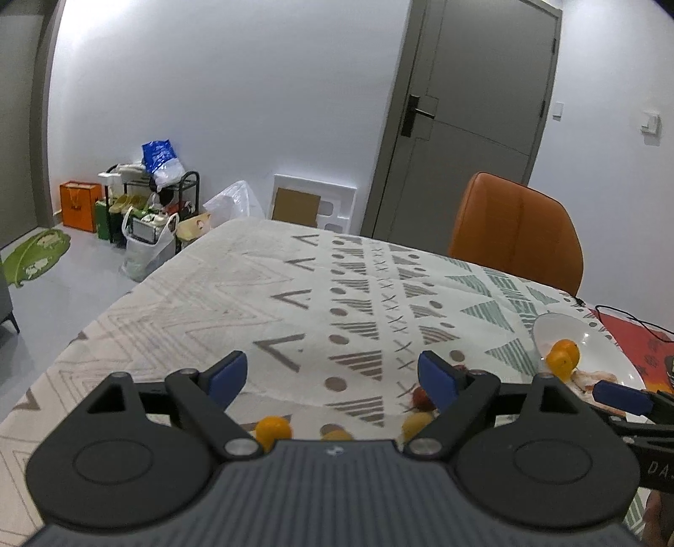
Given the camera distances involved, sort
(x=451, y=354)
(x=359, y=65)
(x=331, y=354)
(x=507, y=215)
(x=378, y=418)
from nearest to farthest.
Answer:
(x=378, y=418) → (x=331, y=354) → (x=451, y=354) → (x=507, y=215) → (x=359, y=65)

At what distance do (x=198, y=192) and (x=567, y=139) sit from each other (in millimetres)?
2101

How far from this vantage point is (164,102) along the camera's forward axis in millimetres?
1480

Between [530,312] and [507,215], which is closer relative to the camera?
[530,312]

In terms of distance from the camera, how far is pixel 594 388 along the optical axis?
0.841ft

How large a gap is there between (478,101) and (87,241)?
2.631 meters

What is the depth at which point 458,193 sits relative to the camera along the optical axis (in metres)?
1.624

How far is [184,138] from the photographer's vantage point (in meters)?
1.590

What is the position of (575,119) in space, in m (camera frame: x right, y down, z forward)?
(1.209, -0.811, 1.062)

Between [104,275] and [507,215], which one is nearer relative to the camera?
[507,215]

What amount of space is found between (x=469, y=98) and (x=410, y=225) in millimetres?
821

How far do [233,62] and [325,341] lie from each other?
176.1 centimetres

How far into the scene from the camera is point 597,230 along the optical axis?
3.121 ft

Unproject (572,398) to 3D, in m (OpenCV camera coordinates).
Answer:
(0.072, 0.036, 0.070)

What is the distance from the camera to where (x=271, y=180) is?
1.687 metres

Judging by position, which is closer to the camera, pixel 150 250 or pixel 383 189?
pixel 150 250

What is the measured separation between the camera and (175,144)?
1612 millimetres

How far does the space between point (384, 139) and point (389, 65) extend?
0.422 metres

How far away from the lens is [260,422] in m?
0.185

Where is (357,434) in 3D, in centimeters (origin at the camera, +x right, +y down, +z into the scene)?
(1.7, 11.3, 21.2)

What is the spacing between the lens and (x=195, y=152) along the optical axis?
1.629 m

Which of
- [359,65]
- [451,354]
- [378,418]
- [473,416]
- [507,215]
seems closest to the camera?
[473,416]

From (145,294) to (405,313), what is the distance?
291 mm
